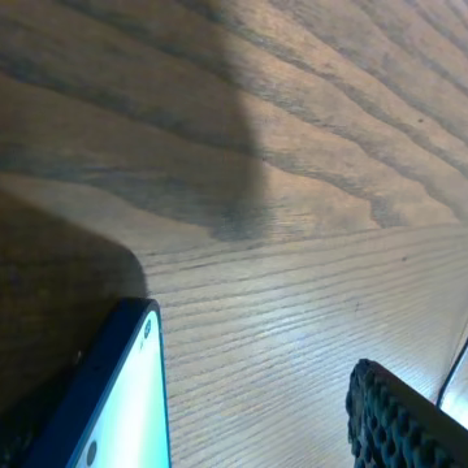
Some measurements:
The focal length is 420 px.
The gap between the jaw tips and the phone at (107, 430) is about 31 millimeters.
